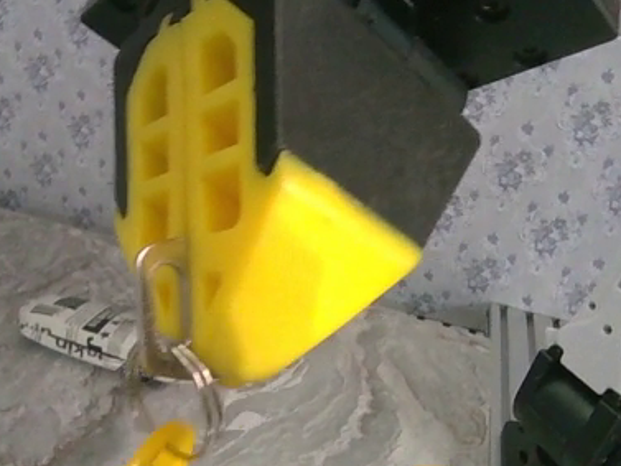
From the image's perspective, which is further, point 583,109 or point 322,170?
point 583,109

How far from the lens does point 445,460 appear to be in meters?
0.53

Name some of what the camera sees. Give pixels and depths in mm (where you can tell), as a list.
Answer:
- keyring (186, 368)
- small printed packet (76, 330): 549 mm

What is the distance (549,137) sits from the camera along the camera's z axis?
690 millimetres

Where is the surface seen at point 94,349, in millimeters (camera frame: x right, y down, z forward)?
(-187, 101, 546)

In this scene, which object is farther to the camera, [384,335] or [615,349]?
[384,335]

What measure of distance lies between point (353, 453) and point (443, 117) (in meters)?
0.45

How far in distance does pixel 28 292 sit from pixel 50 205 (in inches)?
10.17

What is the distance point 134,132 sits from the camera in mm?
125

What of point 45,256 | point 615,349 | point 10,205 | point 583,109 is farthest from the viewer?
point 10,205

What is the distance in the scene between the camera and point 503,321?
74.1cm

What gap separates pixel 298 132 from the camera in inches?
3.84

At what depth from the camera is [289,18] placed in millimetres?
99

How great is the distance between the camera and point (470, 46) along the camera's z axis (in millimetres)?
137

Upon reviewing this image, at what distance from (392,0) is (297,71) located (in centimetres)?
4.1

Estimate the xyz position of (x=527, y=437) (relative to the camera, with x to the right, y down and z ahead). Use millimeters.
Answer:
(151, 142, 451)

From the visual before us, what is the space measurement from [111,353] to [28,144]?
16.84 inches

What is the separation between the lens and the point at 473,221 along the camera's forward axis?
74.4 centimetres
